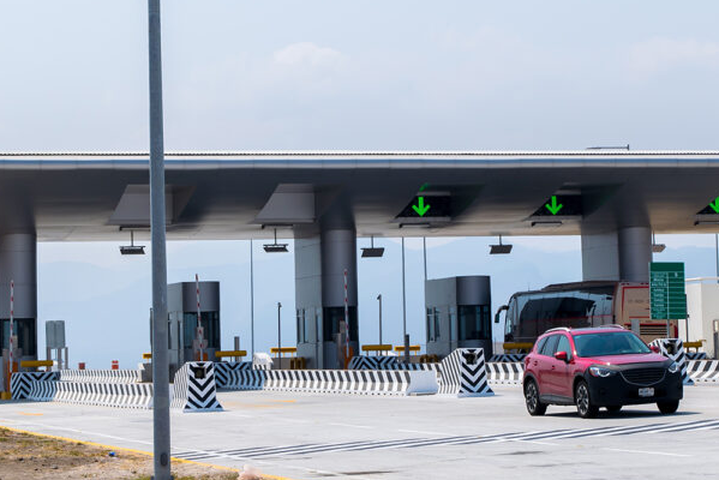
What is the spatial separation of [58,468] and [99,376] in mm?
52974

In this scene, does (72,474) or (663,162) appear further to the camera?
(663,162)

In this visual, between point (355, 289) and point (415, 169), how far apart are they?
8.57m

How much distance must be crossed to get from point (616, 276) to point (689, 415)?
3462 centimetres

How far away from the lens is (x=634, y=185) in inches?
1992

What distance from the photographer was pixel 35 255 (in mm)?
53038

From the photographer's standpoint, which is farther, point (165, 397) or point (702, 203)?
point (702, 203)

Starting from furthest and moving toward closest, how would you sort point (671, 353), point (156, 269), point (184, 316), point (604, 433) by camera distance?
point (184, 316) > point (671, 353) > point (604, 433) > point (156, 269)

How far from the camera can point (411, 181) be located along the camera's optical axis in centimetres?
4908

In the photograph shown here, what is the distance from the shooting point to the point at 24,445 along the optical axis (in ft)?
71.7

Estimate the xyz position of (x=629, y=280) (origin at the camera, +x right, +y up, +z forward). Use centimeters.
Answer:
(1069, -159, 5767)

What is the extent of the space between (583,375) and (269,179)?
24.6m

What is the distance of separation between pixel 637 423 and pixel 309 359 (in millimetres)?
33609

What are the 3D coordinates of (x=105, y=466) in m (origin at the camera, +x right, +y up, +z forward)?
(-3.10, -2.76, 17.72)

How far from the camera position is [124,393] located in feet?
128

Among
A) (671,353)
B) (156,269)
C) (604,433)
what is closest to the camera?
(156,269)

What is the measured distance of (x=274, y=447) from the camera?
20.6 metres

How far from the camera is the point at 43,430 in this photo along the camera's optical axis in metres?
26.5

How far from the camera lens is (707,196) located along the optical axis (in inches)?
2087

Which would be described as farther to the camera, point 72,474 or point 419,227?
point 419,227

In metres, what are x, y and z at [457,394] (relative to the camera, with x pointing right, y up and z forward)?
(2.54, -3.98, 37.55)

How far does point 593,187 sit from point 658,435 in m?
33.0

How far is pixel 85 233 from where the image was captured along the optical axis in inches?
2304
